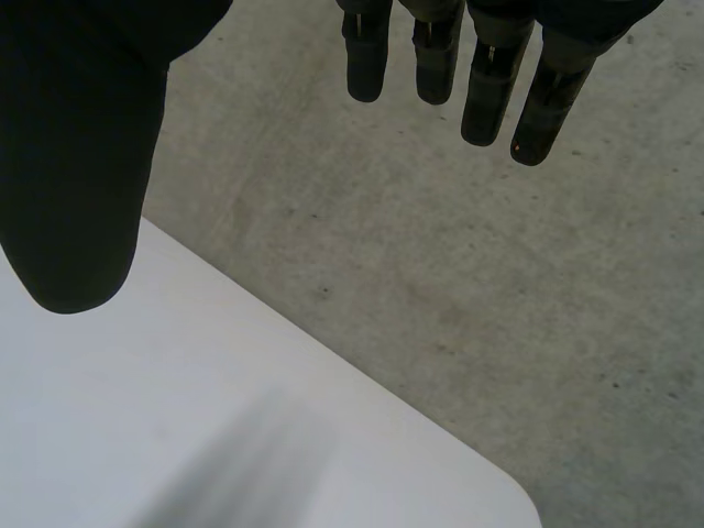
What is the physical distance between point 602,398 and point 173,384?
58.6 centimetres

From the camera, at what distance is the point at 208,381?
46.3 centimetres

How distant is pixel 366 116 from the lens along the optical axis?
0.633 meters

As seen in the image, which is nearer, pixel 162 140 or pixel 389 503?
pixel 389 503

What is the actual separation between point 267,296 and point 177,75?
0.381 metres

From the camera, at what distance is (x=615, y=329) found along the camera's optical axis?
1.992 feet

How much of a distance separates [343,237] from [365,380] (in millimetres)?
222

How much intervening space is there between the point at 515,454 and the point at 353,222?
0.440 meters

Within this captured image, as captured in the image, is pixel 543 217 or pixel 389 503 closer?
pixel 389 503

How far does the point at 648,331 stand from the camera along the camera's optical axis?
23.56 inches

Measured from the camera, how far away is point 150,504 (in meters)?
0.312

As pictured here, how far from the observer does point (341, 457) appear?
478 millimetres

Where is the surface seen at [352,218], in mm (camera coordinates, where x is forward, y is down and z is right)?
(663, -64, 7)

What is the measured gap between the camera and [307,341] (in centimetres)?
66.4

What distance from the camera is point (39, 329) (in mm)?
398

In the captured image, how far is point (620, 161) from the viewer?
0.570m

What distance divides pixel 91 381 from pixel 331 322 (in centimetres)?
37.6

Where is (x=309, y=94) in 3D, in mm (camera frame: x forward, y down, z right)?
(646, -248, -57)

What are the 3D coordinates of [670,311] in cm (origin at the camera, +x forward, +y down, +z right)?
(58.8, 7.1, 44.2)

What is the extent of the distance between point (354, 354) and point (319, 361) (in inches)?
3.25
